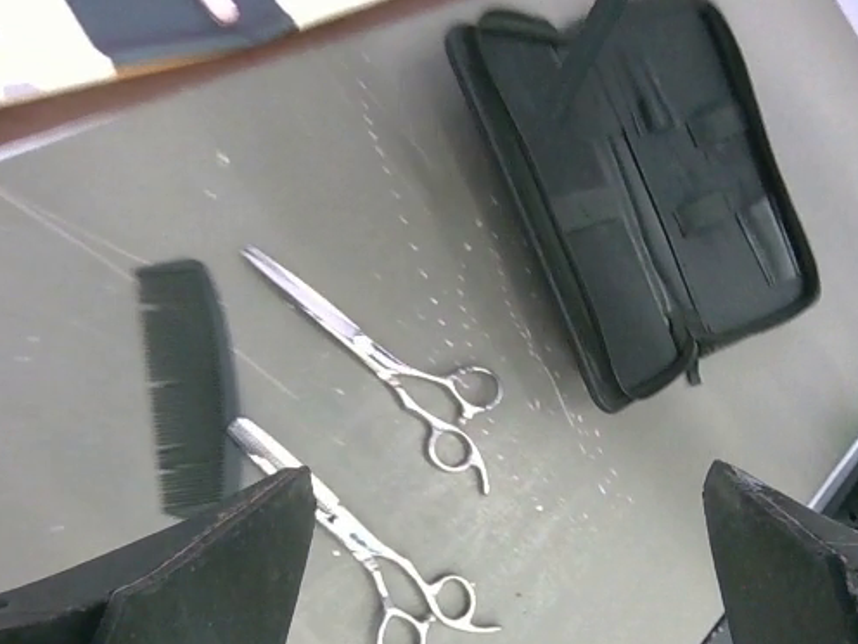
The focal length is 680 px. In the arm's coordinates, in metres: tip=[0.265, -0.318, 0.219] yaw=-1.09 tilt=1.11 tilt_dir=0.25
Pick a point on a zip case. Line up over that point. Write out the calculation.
Zip case: at (621, 125)
Spot straight below the gripper: (344, 505)
Offset right in the image ≈ 0.157 m
Offset up in the image ≈ 0.232 m
Image right, in the arm's axes = (cos(yaw), sin(yaw)) = (cos(-1.09), sin(-1.09)) = (0.462, -0.887)
Image up, in the arm's axes = (-sin(yaw), cos(yaw)) = (0.887, 0.462)
Move = offset right × image right + offset up × image up = 0.157 × (0.462, -0.887) + 0.232 × (0.887, 0.462) = (0.278, -0.032) m
Target = tip + move = (0.265, -0.318) + (0.278, -0.032) = (0.543, -0.350) m
Distance to move = √(0.278² + (-0.032)²) = 0.280 m
Lined up before the move (within 0.02 m)? 0.280 ≥ 0.02, so no
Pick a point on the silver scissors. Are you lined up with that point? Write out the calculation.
Silver scissors: at (332, 321)
Spot straight below the gripper: (344, 505)
Offset right in the image ≈ -0.010 m
Offset up in the image ≈ 0.091 m
Image right, in the arm's axes = (cos(yaw), sin(yaw)) = (cos(-1.09), sin(-1.09)) = (0.462, -0.887)
Image up, in the arm's axes = (-sin(yaw), cos(yaw)) = (0.887, 0.462)
Move = offset right × image right + offset up × image up = -0.010 × (0.462, -0.887) + 0.091 × (0.887, 0.462) = (0.076, 0.051) m
Target = tip + move = (0.265, -0.318) + (0.076, 0.051) = (0.341, -0.267) m
Distance to move = √(0.076² + 0.051²) = 0.092 m
Lined up (within 0.02 m)? 0.092 ≥ 0.02, so no
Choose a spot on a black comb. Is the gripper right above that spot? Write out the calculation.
Black comb: at (191, 373)
Spot straight below the gripper: (344, 505)
Offset right in the image ≈ -0.073 m
Offset up in the image ≈ 0.059 m
Image right, in the arm's axes = (cos(yaw), sin(yaw)) = (cos(-1.09), sin(-1.09)) = (0.462, -0.887)
Image up, in the arm's axes = (-sin(yaw), cos(yaw)) = (0.887, 0.462)
Move = offset right × image right + offset up × image up = -0.073 × (0.462, -0.887) + 0.059 × (0.887, 0.462) = (0.019, 0.092) m
Target = tip + move = (0.265, -0.318) + (0.019, 0.092) = (0.284, -0.226) m
Distance to move = √(0.019² + 0.092²) = 0.094 m
Lined up (within 0.02 m)? 0.094 ≥ 0.02, so no
